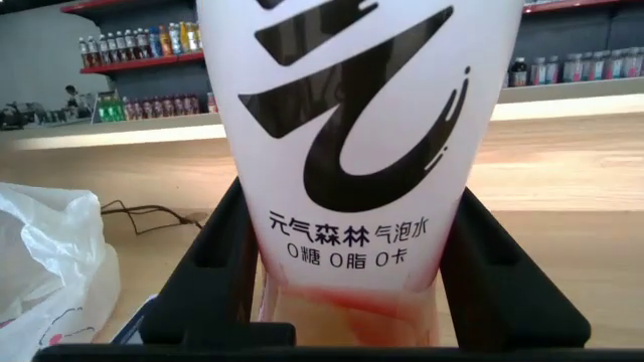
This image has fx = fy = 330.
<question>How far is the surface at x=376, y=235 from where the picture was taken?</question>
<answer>3.0 in</answer>
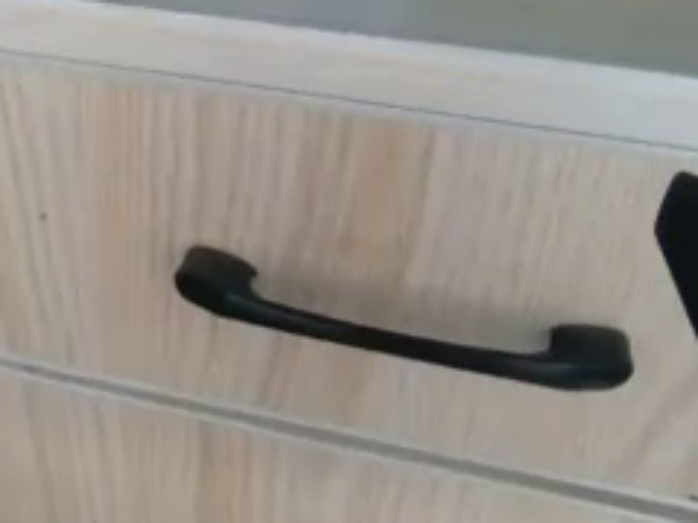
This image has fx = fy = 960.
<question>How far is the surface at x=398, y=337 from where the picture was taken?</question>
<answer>11.4 in</answer>
